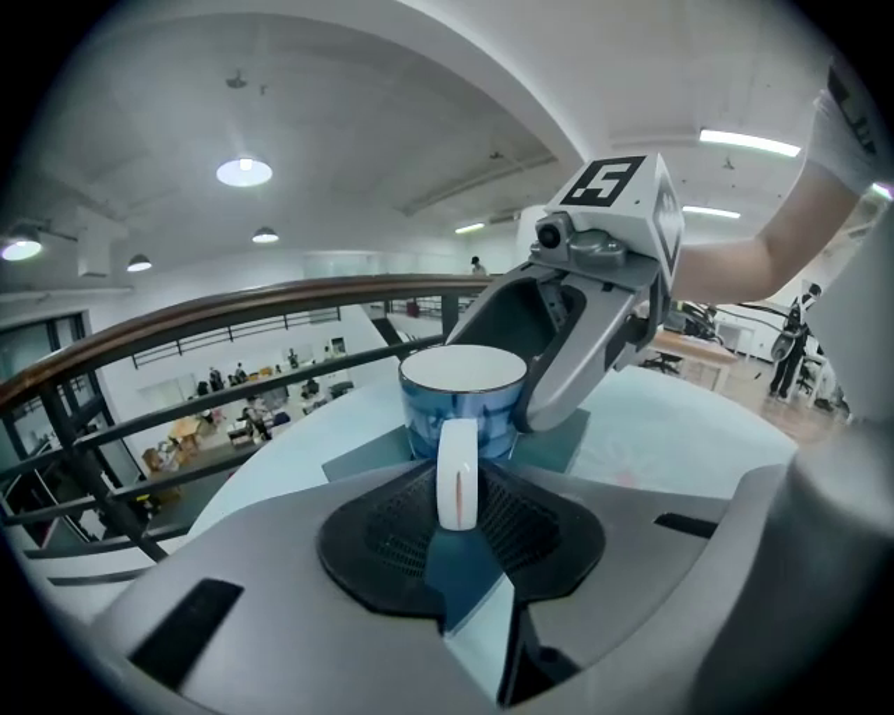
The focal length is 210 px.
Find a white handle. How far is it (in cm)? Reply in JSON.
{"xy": [457, 475], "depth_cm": 8.7}
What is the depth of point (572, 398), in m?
0.096
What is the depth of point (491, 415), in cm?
10.3
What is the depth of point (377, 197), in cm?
435.0
